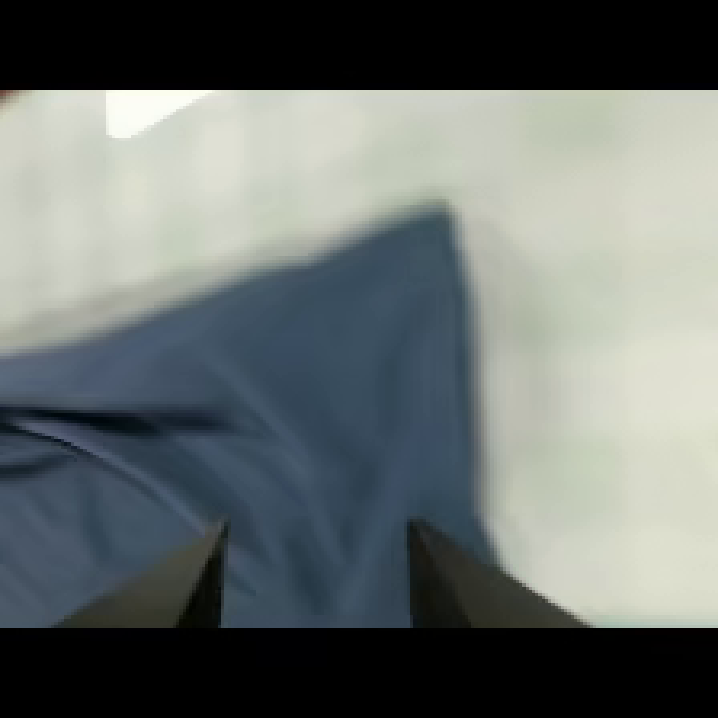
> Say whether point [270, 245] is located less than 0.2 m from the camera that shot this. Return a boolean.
False
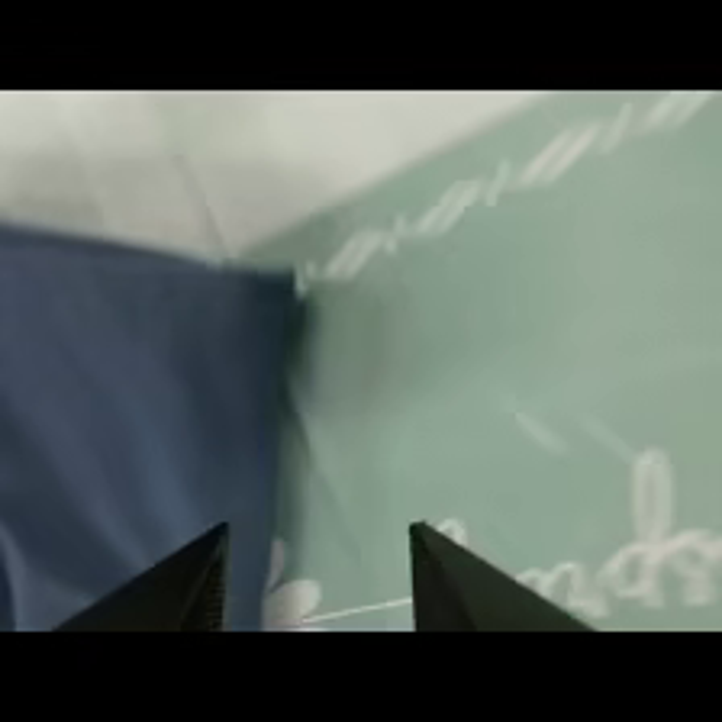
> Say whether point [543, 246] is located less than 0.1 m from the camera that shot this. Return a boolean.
False
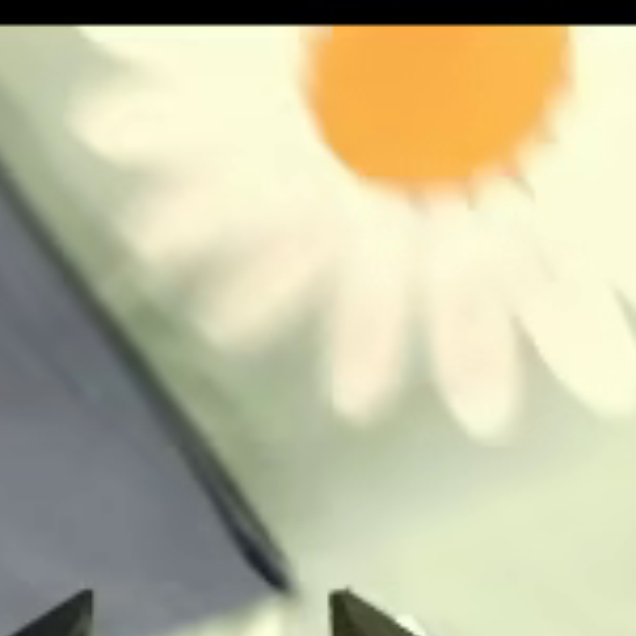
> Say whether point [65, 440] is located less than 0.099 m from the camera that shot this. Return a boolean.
False
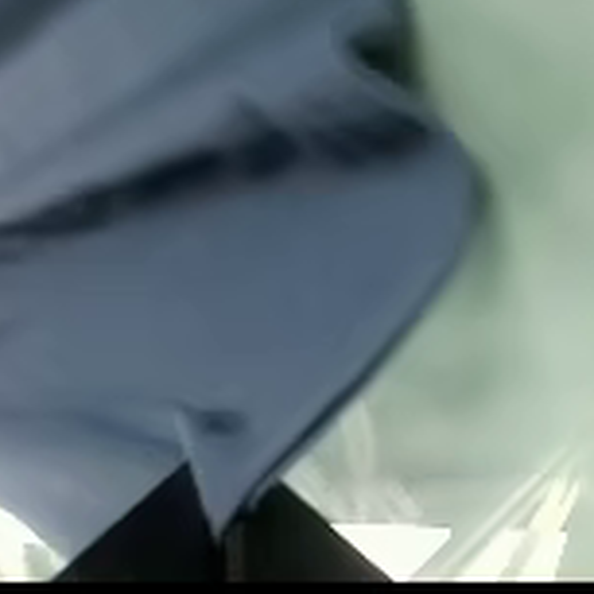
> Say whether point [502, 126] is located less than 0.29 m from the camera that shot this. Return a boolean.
True
